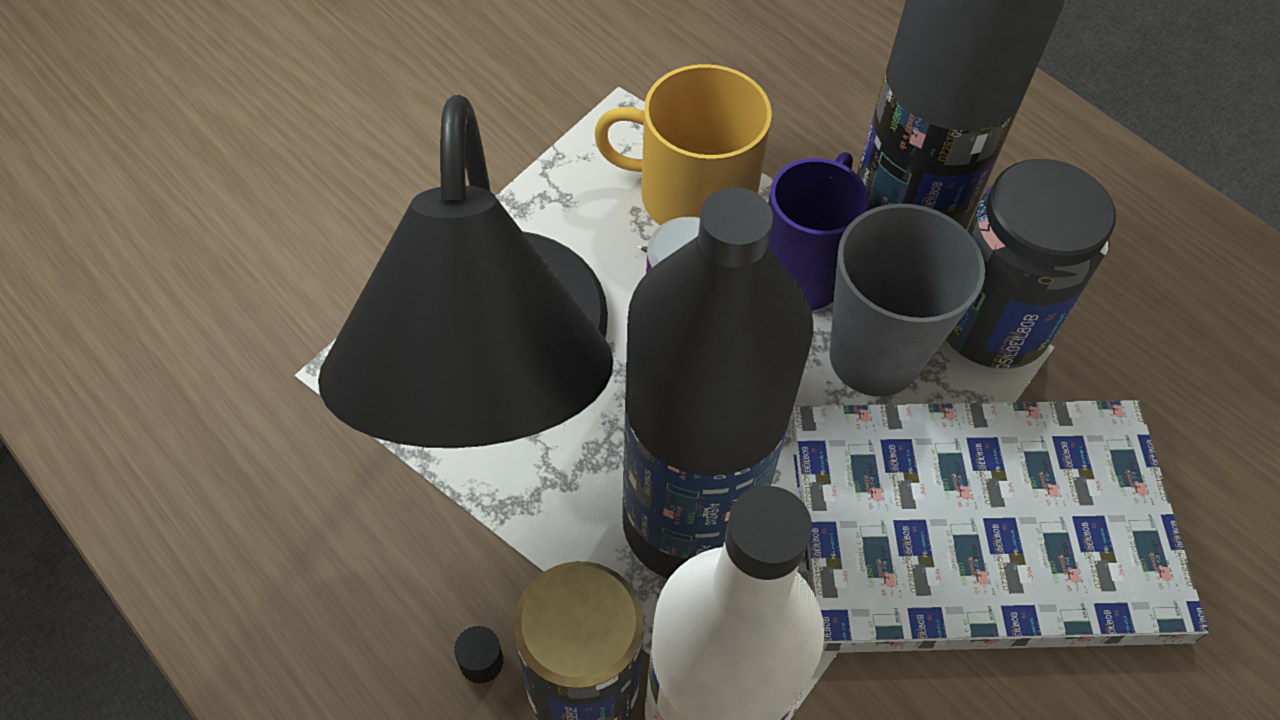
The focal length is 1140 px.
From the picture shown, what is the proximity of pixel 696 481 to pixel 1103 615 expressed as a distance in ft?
0.934

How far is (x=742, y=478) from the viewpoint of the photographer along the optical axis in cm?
59.0

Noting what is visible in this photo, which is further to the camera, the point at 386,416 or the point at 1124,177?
the point at 1124,177

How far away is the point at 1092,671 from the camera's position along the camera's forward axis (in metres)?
0.690

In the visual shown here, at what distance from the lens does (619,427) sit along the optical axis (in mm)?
768

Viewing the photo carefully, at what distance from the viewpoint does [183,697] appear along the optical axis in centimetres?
66.9

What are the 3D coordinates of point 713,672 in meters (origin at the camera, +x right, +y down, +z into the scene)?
(0.031, 0.131, 0.477)

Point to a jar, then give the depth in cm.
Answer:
(1032, 259), 69.5 cm

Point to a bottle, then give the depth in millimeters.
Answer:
(708,380), 508 millimeters

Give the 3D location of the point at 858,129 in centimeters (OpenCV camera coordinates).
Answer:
(17.6, -18.6, 91.6)

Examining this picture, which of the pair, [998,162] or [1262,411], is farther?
[998,162]

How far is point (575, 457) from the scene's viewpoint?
0.755m

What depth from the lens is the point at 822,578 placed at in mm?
694

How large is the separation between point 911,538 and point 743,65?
44.0 centimetres

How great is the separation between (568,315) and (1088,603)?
1.231 feet

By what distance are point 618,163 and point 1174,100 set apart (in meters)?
1.498

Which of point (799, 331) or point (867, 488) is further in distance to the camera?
point (867, 488)

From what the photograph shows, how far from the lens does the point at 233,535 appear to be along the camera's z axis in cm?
72.3

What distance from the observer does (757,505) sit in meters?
0.412
